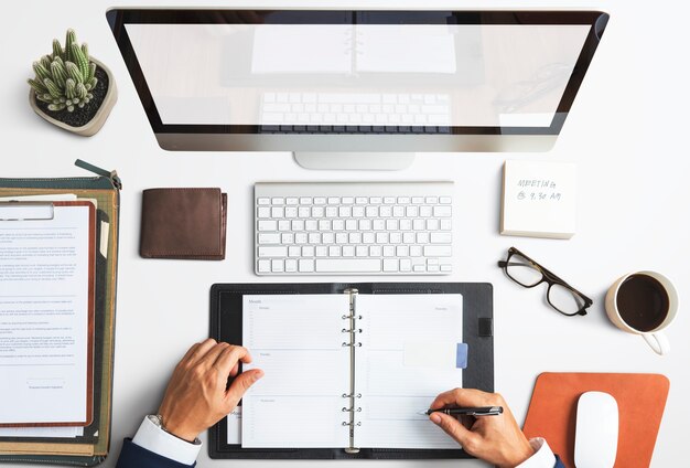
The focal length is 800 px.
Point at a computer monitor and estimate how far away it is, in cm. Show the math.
Location: (358, 78)
Edges: (133, 78), (579, 78)
Apparent size = 579 − 133 = 446 px
Real size ≈ 54.5 cm
Distance from the camera = focal length × real size / apparent size = 800 × 54.5 / 446 = 97.8 cm
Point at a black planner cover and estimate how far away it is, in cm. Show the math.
Location: (471, 336)
Edges: (211, 336), (493, 338)
Apparent size = √((493 − 211)² + (338 − 336)²) = 282 px
Real size ≈ 39.6 cm
Distance from the camera = focal length × real size / apparent size = 800 × 39.6 / 282 = 112.3 cm
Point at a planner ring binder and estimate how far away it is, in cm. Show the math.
Location: (352, 370)
Edges: (352, 288), (352, 451)
Apparent size = 451 − 288 = 163 px
Real size ≈ 22.7 cm
Distance from the camera = focal length × real size / apparent size = 800 × 22.7 / 163 = 111.4 cm
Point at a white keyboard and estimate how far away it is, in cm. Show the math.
Location: (353, 229)
Edges: (256, 229), (452, 224)
Apparent size = √((452 − 256)² + (229 − 224)²) = 196 px
Real size ≈ 27.4 cm
Distance from the camera = focal length × real size / apparent size = 800 × 27.4 / 196 = 111.8 cm
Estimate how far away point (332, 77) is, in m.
0.972
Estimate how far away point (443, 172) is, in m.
1.141
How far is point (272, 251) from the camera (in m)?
1.123
